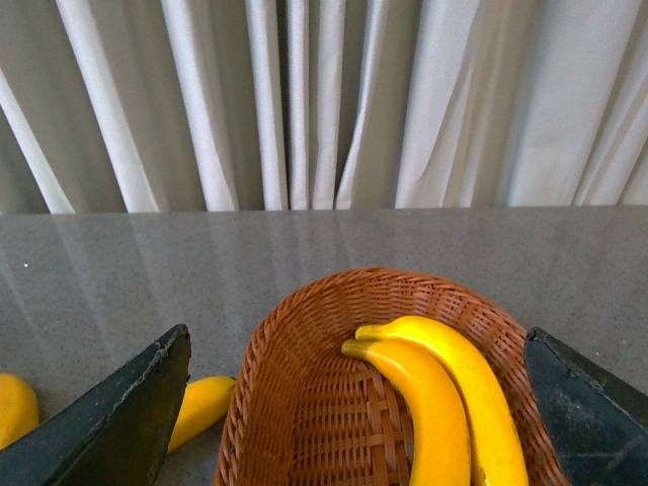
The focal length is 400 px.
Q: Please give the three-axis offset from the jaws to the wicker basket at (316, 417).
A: 15 mm to the left, 221 mm down, 144 mm forward
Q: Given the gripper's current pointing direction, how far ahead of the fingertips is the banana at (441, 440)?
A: 91 mm
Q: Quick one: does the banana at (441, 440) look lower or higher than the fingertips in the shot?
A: lower
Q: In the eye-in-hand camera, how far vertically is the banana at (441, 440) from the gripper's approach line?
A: 176 mm down
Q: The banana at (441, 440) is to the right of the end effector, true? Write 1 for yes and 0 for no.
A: 1
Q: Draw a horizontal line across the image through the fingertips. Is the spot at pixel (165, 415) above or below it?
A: below
